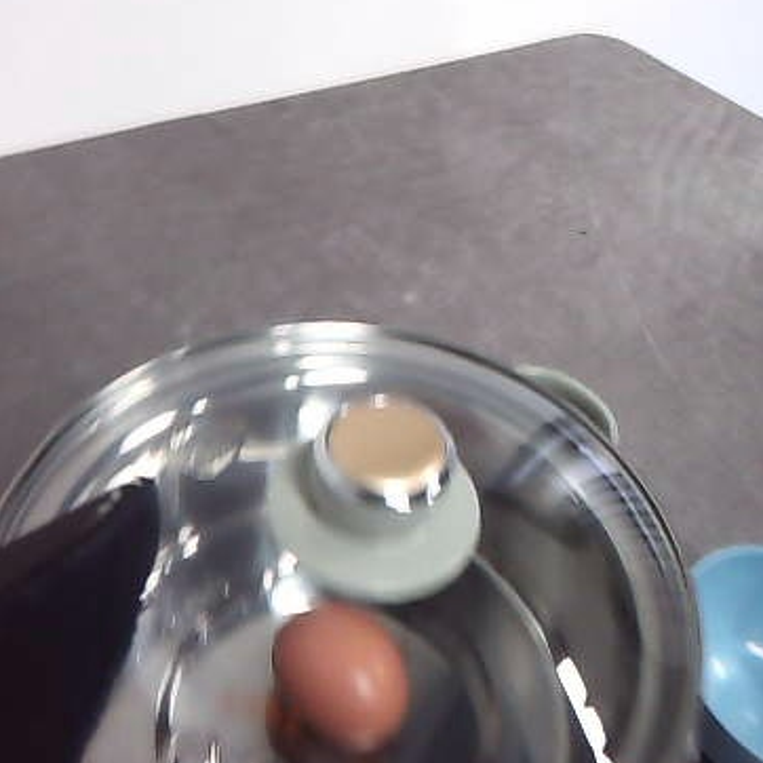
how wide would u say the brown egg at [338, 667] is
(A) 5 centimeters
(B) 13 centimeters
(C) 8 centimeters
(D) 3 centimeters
(A)
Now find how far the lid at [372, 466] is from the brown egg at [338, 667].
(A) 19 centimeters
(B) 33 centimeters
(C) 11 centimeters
(C)
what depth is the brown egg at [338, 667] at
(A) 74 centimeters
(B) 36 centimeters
(B)
